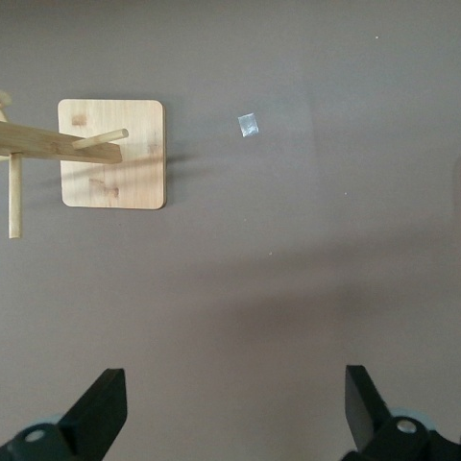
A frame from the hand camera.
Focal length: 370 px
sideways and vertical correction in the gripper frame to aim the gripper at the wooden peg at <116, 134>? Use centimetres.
left: 14.7, then up: 14.9

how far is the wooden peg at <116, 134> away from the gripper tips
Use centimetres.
32.7

